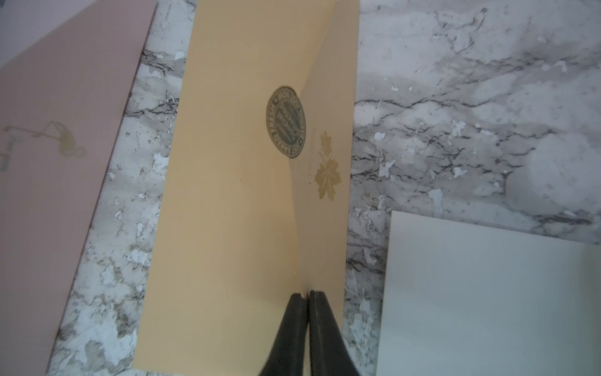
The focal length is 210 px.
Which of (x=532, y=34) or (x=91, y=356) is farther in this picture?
(x=532, y=34)

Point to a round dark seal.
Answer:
(285, 122)

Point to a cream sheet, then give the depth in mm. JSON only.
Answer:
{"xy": [487, 293], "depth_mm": 116}

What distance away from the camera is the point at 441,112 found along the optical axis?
13.2 centimetres

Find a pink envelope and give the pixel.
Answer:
(49,163)

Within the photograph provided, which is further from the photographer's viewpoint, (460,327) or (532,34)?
(532,34)

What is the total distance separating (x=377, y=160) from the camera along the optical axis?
128 millimetres

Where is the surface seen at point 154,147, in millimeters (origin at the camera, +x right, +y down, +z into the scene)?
(-92, -23, 131)

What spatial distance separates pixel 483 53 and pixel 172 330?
0.24m

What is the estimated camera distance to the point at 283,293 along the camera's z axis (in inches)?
4.44

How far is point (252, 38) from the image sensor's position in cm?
13.2

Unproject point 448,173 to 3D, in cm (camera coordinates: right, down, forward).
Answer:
(8.8, -0.7, 12.6)

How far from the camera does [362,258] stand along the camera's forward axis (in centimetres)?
12.0

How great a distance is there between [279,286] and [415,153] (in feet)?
0.35

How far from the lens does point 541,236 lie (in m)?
0.12

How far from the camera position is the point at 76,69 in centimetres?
11.4

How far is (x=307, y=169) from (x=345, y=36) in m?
0.09

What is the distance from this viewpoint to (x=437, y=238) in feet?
0.40

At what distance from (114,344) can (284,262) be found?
101 mm
